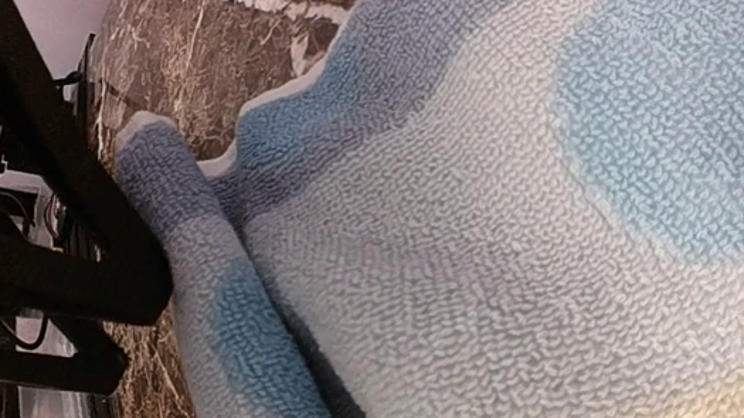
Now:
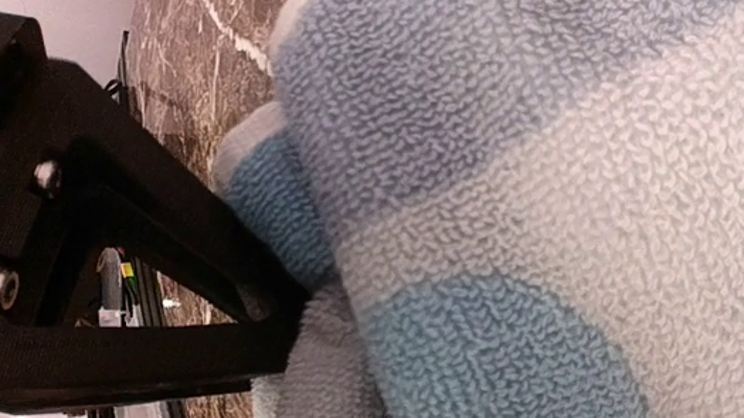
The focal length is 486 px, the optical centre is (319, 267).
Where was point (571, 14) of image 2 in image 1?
out of view
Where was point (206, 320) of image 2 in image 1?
hidden
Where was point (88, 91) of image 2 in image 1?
moved
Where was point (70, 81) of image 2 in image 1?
moved
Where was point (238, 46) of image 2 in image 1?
out of view
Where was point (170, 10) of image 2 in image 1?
out of view
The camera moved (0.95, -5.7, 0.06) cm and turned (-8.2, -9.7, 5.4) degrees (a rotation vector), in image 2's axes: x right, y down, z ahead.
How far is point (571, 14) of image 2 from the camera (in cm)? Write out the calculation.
Same point in image 1: out of view, so can't triangulate
Depth by eye ≈ 4.9 cm
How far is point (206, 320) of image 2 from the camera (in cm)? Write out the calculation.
Same point in image 1: hidden, so can't triangulate
Depth by eye ≈ 23.4 cm
